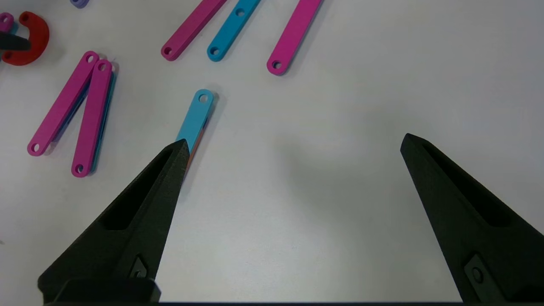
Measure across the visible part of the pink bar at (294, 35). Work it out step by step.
True size ≈ 2.2 cm
Opposite edges: (283, 30), (302, 39)
Size in the image = √((302 - 283)² + (39 - 30)²) = 21 px
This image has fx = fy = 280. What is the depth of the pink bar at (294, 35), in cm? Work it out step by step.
Depth = focal length · true size / size in the image = 280 · 2.2 / 21 = 29.3 cm
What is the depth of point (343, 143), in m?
0.26
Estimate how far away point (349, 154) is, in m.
0.26
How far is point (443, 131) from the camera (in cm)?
25.1
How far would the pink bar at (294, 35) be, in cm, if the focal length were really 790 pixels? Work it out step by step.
Depth = focal length · true size / size in the image = 790 · 2.2 / 21 = 82.8 cm
